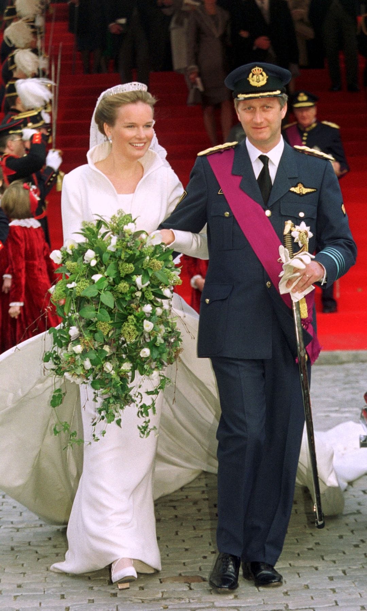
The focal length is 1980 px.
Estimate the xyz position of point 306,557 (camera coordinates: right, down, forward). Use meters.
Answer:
(0.52, 1.07, 8.38)

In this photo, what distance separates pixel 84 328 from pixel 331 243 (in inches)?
40.7

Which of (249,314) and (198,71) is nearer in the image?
(249,314)

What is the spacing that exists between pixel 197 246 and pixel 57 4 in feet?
94.0

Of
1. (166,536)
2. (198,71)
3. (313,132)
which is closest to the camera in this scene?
(166,536)

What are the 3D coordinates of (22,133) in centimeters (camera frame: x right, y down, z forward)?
(-142, -152, 1747)

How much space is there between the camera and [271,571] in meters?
7.73

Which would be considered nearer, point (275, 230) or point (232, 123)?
point (275, 230)

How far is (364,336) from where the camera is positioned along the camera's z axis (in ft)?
56.3

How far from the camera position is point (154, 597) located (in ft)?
24.8

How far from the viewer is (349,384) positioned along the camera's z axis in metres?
14.6

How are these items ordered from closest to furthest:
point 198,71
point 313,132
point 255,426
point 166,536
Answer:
point 255,426 < point 166,536 < point 313,132 < point 198,71

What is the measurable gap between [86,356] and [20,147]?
10.0 metres

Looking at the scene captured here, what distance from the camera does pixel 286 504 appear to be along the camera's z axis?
7820 millimetres

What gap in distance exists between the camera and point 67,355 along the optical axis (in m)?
7.38

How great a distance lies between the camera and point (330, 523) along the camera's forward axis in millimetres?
9266

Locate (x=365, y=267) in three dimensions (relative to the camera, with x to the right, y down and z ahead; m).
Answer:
(1.90, -0.40, 20.67)

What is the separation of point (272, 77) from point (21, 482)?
2.44 metres

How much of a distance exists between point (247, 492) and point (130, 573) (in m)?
0.55

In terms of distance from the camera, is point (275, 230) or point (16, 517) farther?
point (16, 517)

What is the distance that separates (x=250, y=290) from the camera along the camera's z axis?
302 inches

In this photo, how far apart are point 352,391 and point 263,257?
6.70 metres

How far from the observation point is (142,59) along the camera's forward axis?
2597cm
